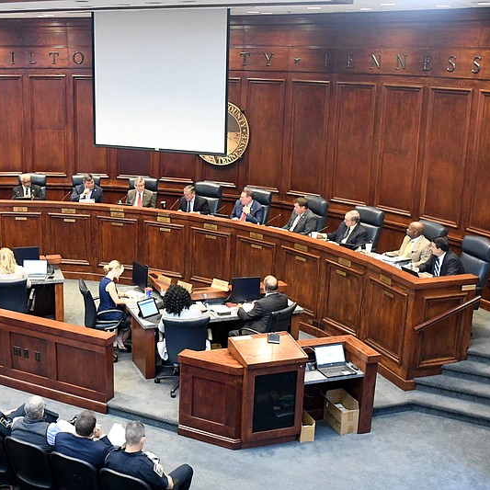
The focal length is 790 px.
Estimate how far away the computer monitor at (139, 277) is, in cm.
950.0
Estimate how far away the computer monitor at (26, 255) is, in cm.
1025.0
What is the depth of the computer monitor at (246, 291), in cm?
892.2
